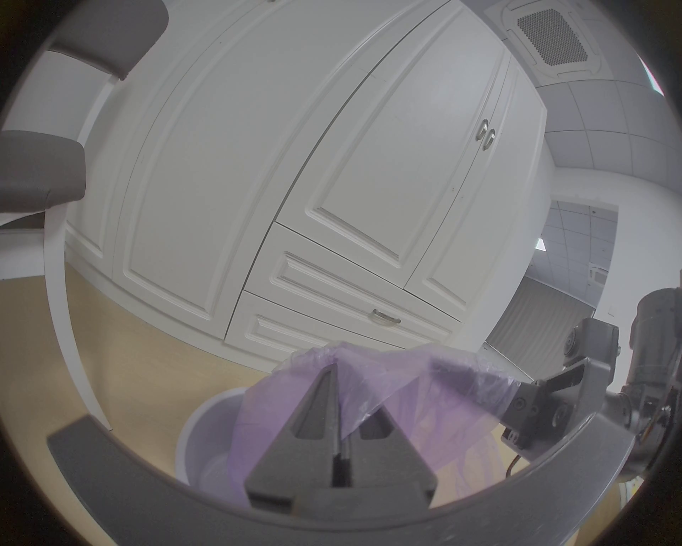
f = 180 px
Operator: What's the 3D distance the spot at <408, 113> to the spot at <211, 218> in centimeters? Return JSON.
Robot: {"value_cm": 54.8}
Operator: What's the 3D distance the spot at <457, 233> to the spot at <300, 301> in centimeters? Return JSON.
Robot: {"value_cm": 51.8}
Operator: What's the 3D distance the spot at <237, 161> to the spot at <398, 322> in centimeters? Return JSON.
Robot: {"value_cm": 60.8}
